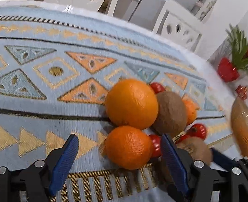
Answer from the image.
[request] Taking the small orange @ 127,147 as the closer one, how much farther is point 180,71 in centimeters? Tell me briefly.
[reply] Point 180,71 is farther by 23.1 centimetres.
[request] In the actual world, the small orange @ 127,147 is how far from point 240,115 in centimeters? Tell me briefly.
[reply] I get 36.6 centimetres.
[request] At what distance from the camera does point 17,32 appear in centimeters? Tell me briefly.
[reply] Approximately 16.8 centimetres.
